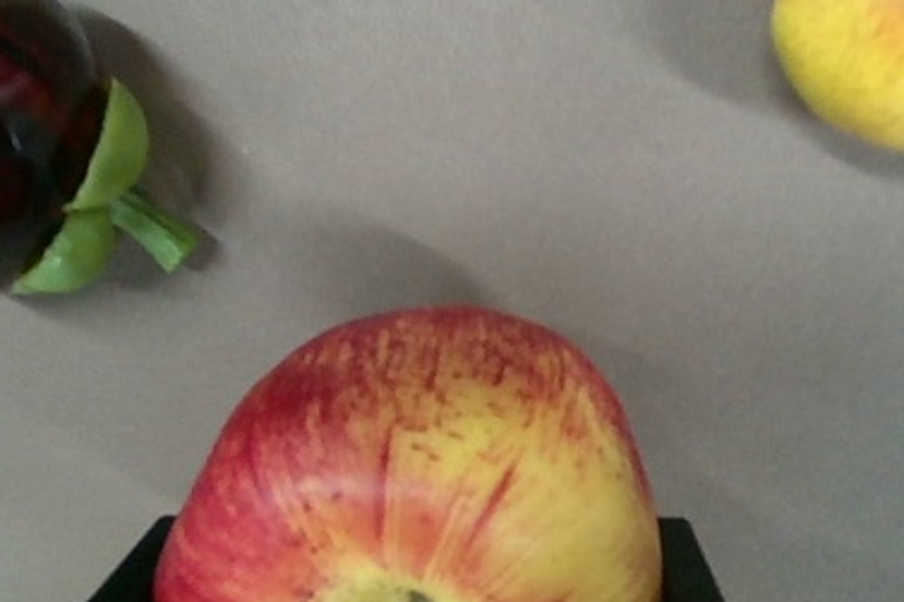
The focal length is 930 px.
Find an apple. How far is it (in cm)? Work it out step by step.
Location: (406, 588)
Opposite edges: (164, 552), (658, 552)
Apparent size = 658 - 164 = 494 px
True size ~ 6.4 cm
Distance from the camera = focal length * true size / apparent size = 930 * 6.4 / 494 = 12.0 cm
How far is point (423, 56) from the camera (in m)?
0.183
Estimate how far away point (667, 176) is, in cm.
18.2
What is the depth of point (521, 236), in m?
0.187
